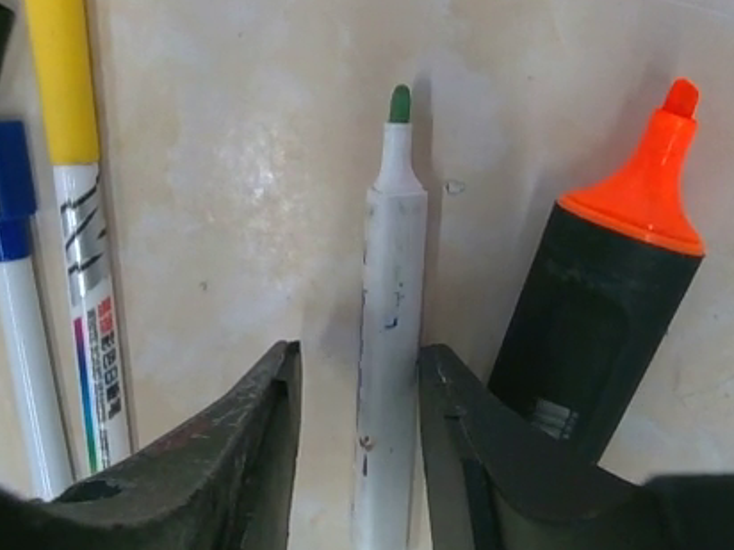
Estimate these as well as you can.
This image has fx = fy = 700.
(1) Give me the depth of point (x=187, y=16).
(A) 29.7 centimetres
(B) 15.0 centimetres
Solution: (B) 15.0 centimetres
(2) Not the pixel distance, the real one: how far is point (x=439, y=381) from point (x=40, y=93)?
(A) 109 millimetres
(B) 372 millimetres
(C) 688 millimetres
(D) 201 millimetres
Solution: (A) 109 millimetres
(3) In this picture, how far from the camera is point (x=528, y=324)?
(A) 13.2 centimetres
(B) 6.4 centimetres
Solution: (A) 13.2 centimetres
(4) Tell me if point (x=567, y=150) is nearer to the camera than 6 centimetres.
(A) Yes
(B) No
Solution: (B) No
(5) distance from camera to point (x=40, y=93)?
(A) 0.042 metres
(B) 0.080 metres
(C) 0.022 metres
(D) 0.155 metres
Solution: (D) 0.155 metres
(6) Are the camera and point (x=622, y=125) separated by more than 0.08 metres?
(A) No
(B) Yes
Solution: (B) Yes
